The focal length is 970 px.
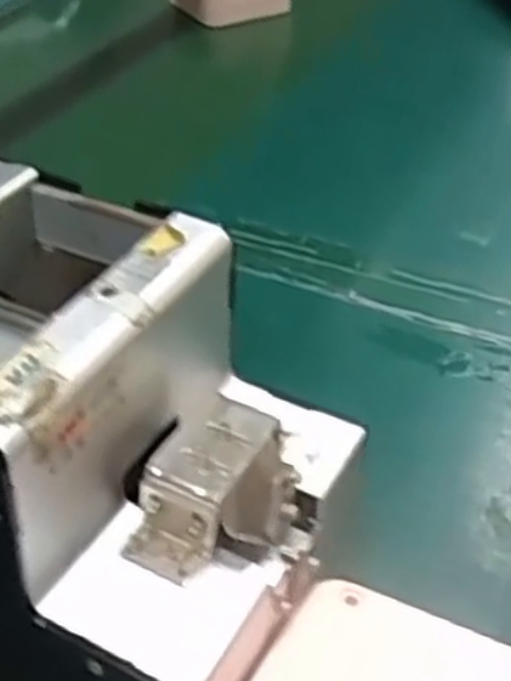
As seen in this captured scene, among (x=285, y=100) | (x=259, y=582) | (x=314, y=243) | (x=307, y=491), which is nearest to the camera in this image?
(x=259, y=582)

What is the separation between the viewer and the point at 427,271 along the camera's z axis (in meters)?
0.57

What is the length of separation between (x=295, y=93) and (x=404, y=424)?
565 millimetres

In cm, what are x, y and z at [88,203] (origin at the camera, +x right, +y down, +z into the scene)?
(-6.2, -5.0, 35.1)

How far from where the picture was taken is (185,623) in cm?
28.7

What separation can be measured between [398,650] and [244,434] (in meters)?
0.08

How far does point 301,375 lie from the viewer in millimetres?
513

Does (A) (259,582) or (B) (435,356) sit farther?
(B) (435,356)

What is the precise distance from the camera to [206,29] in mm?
981

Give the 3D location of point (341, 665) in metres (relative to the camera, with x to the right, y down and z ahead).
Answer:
(0.026, 0.101, 0.312)

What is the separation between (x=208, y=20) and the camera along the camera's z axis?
980 mm

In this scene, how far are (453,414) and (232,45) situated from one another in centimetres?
62.5

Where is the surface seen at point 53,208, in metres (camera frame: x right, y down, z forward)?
(-0.076, -0.050, 0.357)

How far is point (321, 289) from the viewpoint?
559 millimetres

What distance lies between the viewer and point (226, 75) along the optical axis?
992 mm

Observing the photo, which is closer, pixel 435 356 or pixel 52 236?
pixel 52 236

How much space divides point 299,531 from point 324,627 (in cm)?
3.2

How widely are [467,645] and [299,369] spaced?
0.701ft

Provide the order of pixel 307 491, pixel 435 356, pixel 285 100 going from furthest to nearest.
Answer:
pixel 285 100
pixel 435 356
pixel 307 491

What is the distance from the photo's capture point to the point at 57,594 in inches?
11.36

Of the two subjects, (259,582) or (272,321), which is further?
(272,321)

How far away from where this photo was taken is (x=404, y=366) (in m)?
0.51

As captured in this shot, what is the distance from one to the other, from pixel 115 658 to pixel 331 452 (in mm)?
106
